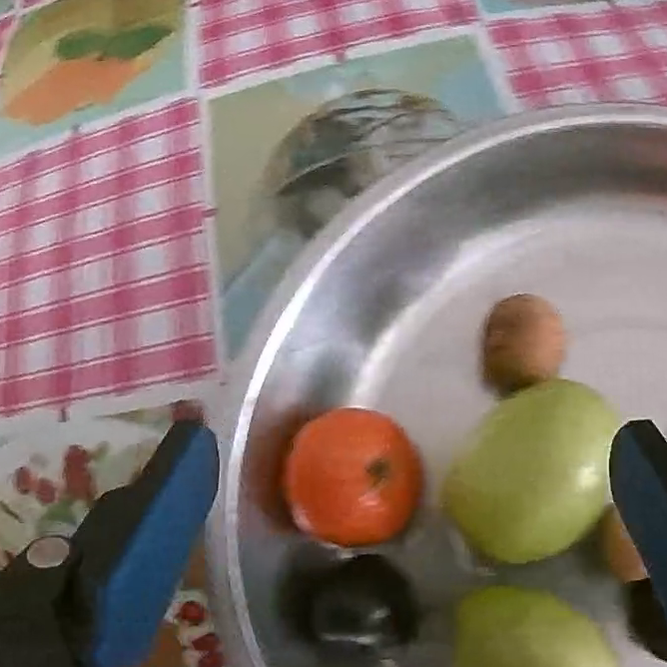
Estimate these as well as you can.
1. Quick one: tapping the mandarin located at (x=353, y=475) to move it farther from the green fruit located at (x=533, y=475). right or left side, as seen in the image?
right
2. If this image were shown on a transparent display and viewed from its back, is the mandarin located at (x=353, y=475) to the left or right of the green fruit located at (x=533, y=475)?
right
